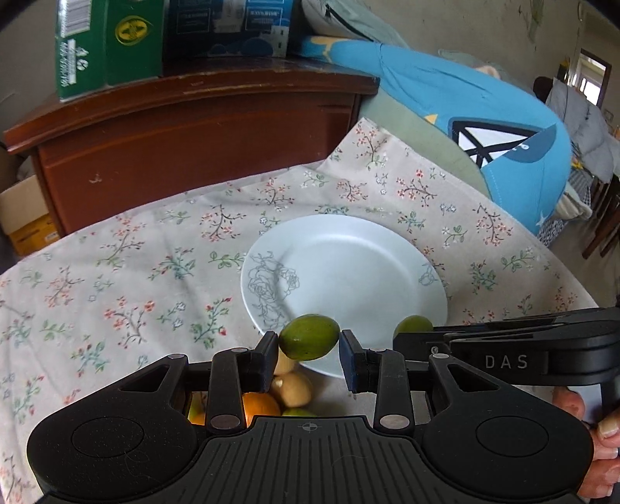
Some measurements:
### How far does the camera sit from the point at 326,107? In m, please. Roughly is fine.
0.37 meters.

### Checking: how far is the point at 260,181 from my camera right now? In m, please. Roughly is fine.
0.40 meters.

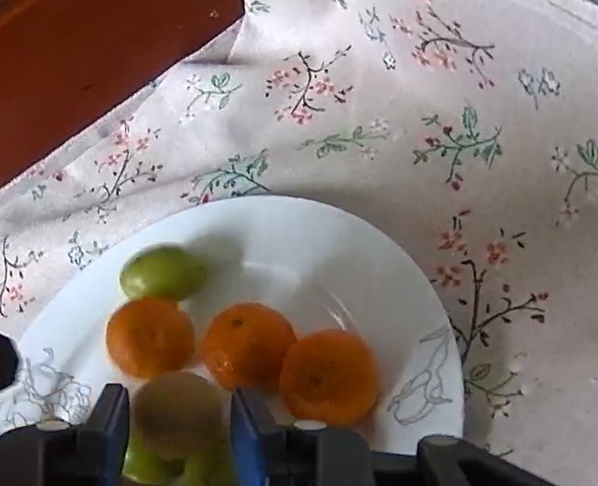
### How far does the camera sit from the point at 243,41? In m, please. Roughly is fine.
0.35 meters.

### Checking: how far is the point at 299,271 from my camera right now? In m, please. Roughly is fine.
0.24 meters.

